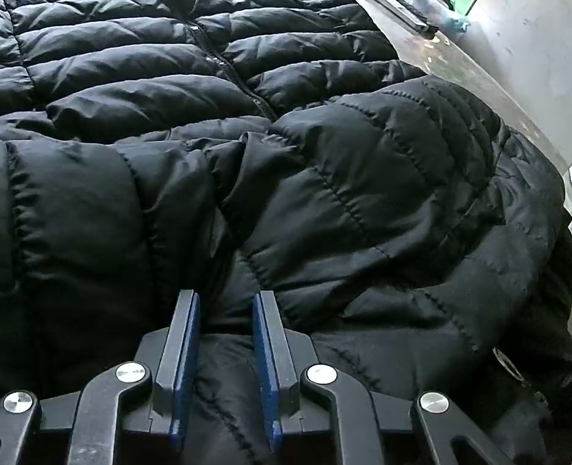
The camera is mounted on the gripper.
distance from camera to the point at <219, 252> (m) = 0.137
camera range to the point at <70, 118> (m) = 0.158
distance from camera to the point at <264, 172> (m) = 0.152
